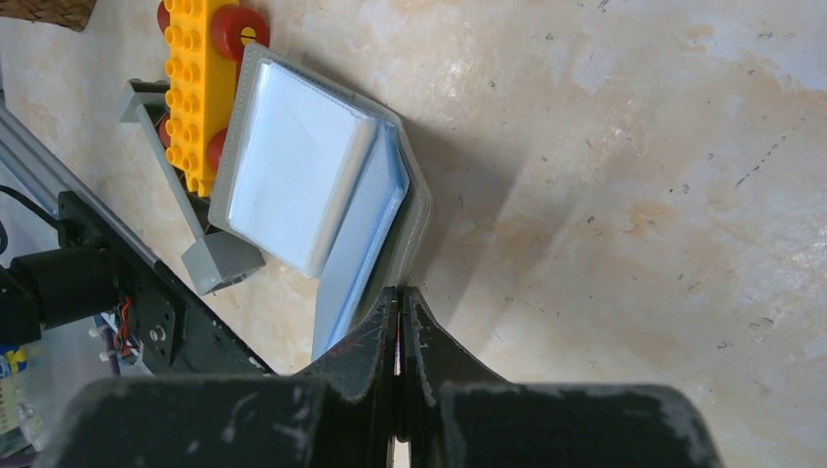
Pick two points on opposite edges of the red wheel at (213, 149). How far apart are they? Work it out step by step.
Physical span ~ 2.0 cm
Endpoints: (210, 165), (219, 131)
Apparent span = sqrt((219 - 210)**2 + (165 - 131)**2) = 35 px
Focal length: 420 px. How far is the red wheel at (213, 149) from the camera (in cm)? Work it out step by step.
Distance from the camera = focal length * physical span / apparent span = 420 * 2.0 / 35 = 24.0 cm
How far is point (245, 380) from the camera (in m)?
0.034
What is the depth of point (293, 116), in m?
0.196
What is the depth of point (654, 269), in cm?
15.0
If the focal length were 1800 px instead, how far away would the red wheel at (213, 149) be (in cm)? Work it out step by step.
Distance from the camera = focal length * physical span / apparent span = 1800 * 2.0 / 35 = 102.9 cm
